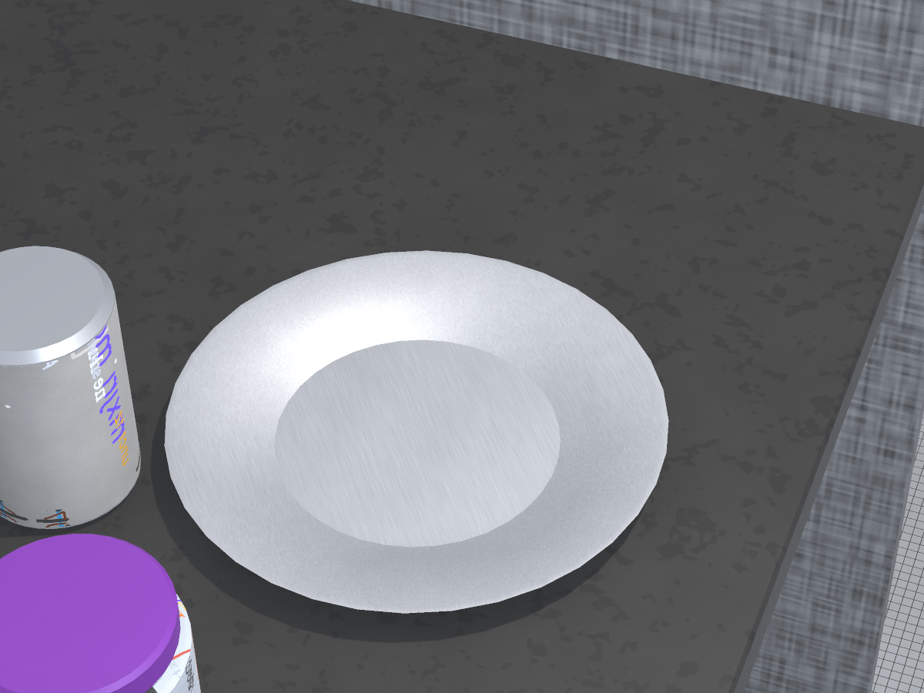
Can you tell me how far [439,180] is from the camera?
1175mm

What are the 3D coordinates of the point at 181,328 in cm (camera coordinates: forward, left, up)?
(109.6, 13.7, 0.9)

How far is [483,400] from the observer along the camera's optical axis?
105.2 centimetres

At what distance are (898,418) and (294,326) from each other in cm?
50.4

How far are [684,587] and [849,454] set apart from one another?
517 mm

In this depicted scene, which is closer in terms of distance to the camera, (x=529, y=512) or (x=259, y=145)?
(x=529, y=512)

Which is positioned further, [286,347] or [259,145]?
[259,145]

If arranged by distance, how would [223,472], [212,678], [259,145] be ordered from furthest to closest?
1. [259,145]
2. [223,472]
3. [212,678]

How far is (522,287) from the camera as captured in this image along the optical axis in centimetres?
109.1

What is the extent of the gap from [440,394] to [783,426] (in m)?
0.161

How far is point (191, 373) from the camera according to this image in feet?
3.438

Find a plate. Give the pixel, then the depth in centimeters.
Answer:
(416, 431), 103.8 centimeters

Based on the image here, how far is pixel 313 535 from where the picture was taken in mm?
988

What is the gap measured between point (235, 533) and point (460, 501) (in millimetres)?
103

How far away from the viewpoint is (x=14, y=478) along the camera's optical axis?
38.46 inches

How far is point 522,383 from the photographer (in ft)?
3.479

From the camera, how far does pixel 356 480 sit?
1017mm

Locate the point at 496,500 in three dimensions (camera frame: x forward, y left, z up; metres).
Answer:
(1.007, -0.015, -0.069)
